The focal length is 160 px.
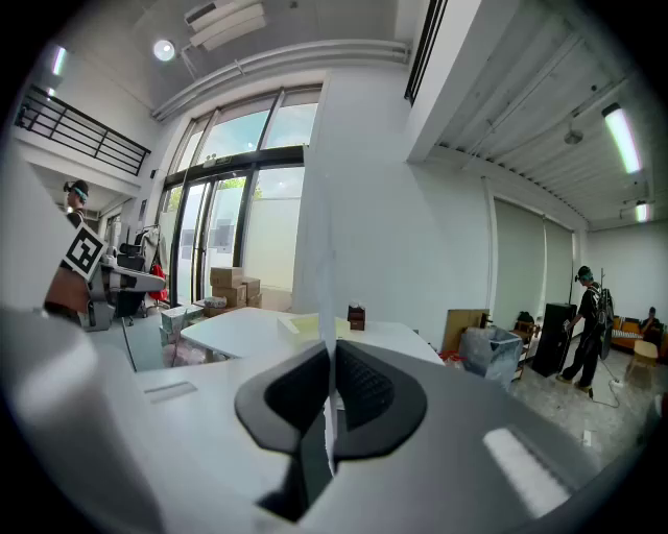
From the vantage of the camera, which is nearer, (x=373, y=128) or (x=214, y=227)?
(x=373, y=128)

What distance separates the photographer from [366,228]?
1572mm

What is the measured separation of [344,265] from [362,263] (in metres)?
0.180

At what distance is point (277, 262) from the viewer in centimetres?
198.6

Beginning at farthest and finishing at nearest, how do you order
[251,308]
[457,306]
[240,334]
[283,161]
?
[283,161]
[457,306]
[251,308]
[240,334]

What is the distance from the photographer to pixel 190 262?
6.904 feet

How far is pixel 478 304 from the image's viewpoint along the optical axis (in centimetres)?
143.3

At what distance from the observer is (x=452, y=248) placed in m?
1.482

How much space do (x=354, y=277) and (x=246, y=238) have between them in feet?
5.241

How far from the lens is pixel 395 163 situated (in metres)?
1.555

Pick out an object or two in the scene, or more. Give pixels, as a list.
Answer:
- paper (319, 250)

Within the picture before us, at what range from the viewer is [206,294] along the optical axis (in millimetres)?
2110

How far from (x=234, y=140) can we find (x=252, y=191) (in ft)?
4.249

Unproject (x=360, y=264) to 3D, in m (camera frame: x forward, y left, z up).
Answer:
(1.570, -0.246, -0.003)

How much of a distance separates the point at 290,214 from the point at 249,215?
0.643 m

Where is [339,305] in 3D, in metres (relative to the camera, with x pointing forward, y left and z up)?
(1.578, -0.037, -0.419)

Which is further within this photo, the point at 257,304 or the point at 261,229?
the point at 261,229

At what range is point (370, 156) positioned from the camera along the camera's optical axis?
62.27 inches
